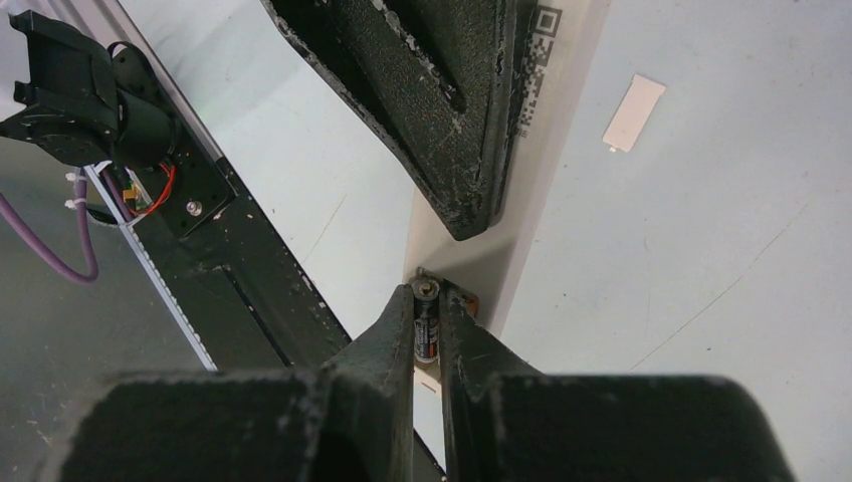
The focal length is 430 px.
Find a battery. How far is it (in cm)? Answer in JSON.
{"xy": [424, 285], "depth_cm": 13.5}
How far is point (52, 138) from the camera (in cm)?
29.8
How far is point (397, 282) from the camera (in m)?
0.378
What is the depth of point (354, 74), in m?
0.107
